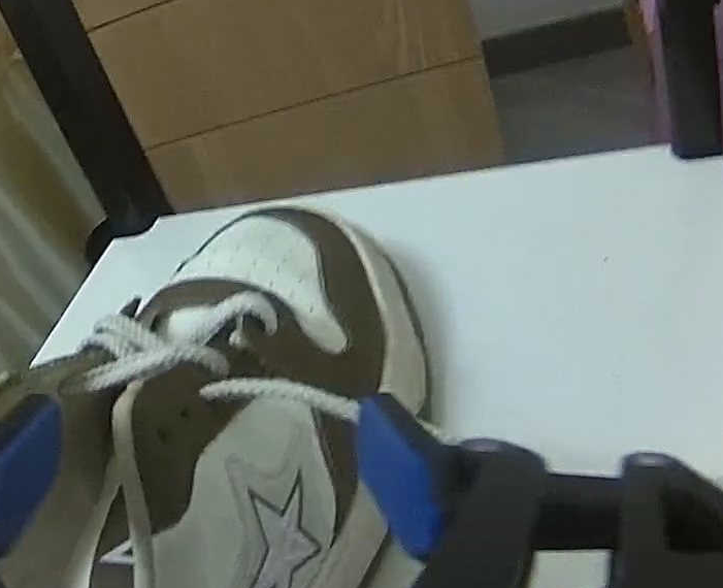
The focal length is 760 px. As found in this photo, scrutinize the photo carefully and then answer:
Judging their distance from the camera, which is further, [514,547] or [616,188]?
[616,188]

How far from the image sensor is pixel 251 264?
27.4 centimetres

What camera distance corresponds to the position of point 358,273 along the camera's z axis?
279 mm

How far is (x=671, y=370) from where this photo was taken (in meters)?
0.261

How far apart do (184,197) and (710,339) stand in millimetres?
645

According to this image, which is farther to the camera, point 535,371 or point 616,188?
point 616,188

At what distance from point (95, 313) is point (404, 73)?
0.424 metres

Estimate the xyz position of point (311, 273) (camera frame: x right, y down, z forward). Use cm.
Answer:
(-1.7, -0.7, 26.9)

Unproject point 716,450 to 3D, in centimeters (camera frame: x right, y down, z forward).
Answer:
(12.0, 5.3, 23.4)

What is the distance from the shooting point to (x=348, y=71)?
705mm

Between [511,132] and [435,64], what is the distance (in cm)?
41.1

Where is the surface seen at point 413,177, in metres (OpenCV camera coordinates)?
(0.054, -0.118, 0.790)

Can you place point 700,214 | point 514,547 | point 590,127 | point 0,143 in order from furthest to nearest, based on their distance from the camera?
1. point 590,127
2. point 0,143
3. point 700,214
4. point 514,547

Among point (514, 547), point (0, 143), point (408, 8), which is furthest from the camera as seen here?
point (0, 143)

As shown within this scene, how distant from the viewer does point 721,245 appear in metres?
0.294

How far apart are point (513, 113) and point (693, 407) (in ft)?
3.031

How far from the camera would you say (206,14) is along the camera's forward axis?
0.662 m

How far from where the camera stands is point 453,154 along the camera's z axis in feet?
2.519

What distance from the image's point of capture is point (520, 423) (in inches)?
10.58

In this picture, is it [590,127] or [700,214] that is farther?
[590,127]

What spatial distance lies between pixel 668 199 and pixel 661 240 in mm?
26

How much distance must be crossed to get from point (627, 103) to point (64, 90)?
87.8cm

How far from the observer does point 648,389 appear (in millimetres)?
260
